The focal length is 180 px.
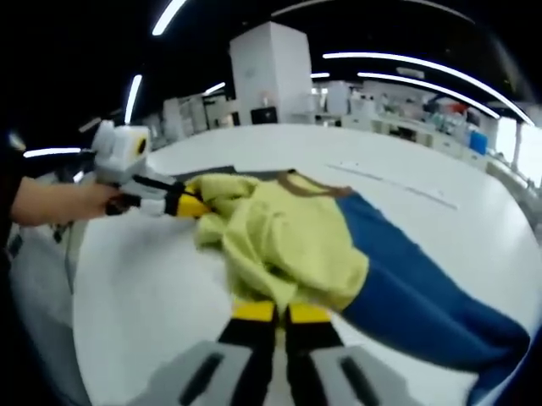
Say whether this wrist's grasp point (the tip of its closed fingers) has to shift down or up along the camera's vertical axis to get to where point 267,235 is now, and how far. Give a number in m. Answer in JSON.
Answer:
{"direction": "up", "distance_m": 0.044}

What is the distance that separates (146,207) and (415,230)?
0.336 meters

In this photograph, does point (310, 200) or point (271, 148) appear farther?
point (271, 148)

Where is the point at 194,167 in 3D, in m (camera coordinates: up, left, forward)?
(0.161, 0.256, 0.484)

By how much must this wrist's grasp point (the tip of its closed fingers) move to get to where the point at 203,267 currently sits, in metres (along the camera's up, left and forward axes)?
(0.005, 0.090, 0.045)

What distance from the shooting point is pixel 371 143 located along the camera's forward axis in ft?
1.810

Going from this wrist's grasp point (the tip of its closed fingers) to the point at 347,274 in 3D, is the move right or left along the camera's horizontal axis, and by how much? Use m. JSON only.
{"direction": "right", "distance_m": 0.043}

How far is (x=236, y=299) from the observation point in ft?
0.457

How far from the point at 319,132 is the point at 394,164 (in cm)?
47.1

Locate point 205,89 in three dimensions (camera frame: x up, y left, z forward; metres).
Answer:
(4.326, 2.393, 4.300)

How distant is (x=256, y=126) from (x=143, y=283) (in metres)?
1.276

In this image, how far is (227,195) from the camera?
22.3 cm

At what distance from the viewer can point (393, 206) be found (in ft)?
0.748

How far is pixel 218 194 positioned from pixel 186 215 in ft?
0.168

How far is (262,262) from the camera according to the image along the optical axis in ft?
0.423

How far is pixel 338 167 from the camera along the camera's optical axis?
356 millimetres

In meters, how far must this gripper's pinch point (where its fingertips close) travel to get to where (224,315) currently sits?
0.061

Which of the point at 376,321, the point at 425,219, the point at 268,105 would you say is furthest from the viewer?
the point at 268,105

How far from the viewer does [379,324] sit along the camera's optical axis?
0.102 meters

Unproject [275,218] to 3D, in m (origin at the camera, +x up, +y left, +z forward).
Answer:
(0.002, 0.002, 0.149)

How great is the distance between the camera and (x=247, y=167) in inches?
16.20

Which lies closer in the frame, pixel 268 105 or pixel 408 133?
pixel 268 105

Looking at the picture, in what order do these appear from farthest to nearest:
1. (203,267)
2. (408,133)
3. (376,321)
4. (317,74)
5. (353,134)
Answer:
(317,74), (408,133), (353,134), (203,267), (376,321)

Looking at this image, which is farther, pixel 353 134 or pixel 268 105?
pixel 268 105

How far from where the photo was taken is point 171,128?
4380 millimetres

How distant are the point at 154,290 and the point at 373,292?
211mm

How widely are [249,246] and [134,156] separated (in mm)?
183
